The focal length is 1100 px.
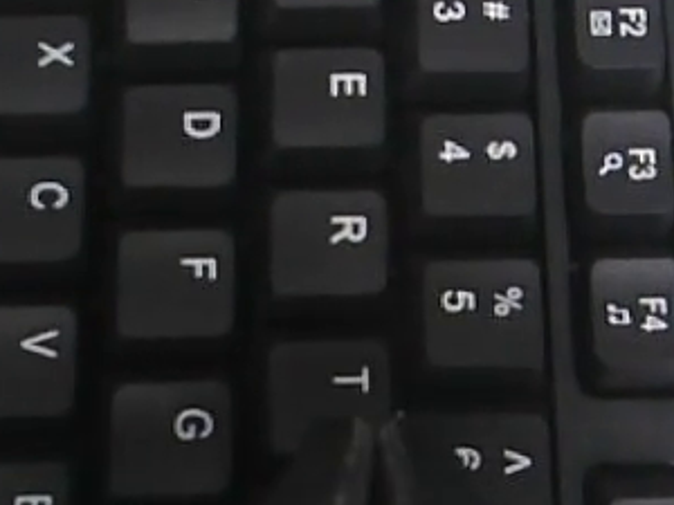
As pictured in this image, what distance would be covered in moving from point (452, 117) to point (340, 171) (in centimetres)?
1.6

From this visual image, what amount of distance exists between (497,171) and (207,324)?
4.1cm

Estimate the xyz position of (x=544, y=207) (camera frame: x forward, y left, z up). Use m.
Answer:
(0.140, -0.026, 0.006)

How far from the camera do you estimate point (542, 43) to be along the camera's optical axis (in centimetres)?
14.5

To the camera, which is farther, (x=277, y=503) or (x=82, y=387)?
(x=82, y=387)

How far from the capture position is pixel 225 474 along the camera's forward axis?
0.132 meters

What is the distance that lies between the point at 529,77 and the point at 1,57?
6.8cm

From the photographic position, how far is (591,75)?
141mm

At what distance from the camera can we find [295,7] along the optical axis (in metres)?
0.144

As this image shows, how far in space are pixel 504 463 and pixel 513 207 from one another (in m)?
0.031

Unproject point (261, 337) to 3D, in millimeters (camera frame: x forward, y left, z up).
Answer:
(136, 9, -11)

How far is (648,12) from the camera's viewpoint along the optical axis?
14.2 cm

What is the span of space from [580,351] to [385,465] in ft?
0.138

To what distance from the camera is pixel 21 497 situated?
0.431 feet

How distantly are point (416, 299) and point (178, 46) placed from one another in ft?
0.148

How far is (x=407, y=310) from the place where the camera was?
13.6 cm

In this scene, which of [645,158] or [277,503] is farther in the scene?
[645,158]

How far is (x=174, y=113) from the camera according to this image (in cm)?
14.1

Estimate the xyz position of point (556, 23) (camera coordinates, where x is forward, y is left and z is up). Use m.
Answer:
(0.145, -0.029, 0.030)

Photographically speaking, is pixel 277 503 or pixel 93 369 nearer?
pixel 277 503

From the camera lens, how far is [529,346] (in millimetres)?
134
